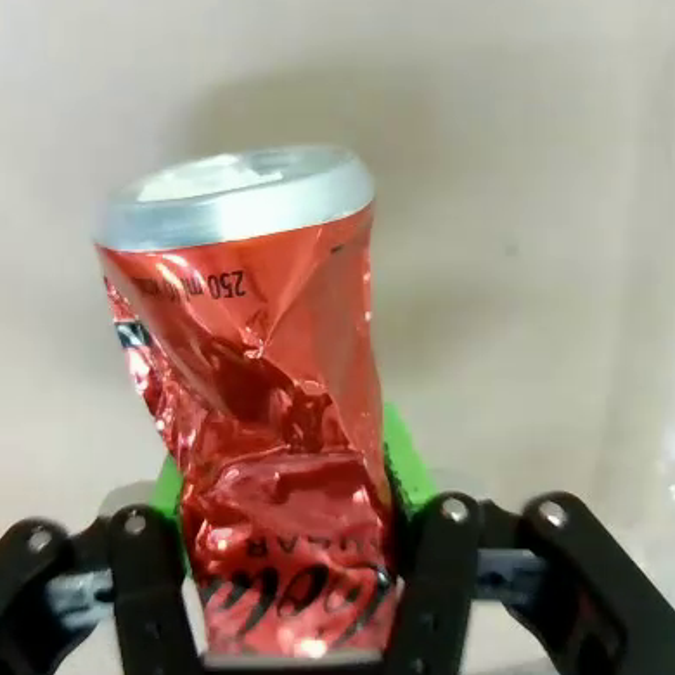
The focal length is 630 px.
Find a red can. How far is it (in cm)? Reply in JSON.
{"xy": [236, 253], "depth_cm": 9.6}
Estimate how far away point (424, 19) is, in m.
0.14
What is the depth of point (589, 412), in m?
0.19
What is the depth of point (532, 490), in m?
0.21
